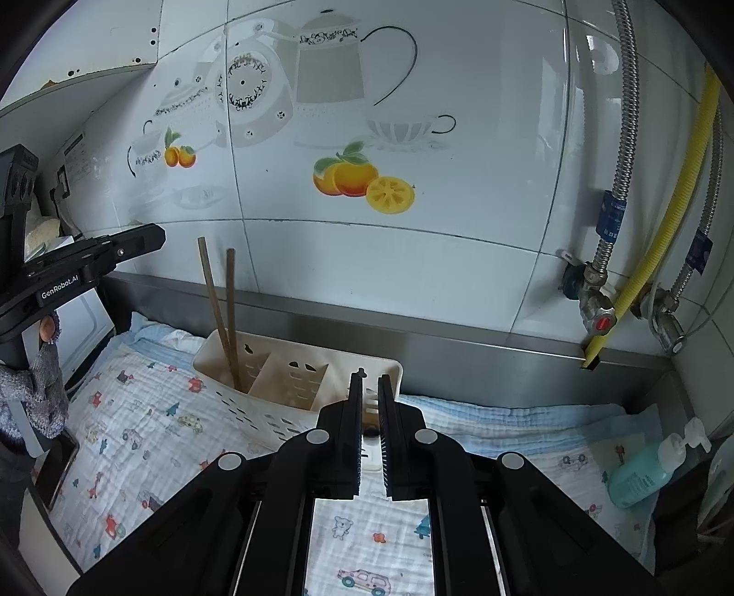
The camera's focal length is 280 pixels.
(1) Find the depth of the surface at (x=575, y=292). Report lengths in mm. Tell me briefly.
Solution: The depth of the surface at (x=575, y=292) is 236 millimetres.
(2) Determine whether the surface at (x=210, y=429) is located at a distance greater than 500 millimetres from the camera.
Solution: No.
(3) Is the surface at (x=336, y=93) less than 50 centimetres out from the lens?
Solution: Yes.
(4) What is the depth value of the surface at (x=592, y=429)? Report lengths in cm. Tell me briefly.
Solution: The estimated depth of the surface at (x=592, y=429) from the camera is 29.0 centimetres.
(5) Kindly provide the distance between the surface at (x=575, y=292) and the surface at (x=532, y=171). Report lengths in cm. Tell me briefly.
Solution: The real-world distance between the surface at (x=575, y=292) and the surface at (x=532, y=171) is approximately 13.3 centimetres.
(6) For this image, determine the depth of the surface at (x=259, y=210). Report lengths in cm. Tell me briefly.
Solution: The camera is separated from the surface at (x=259, y=210) by 28.9 centimetres.
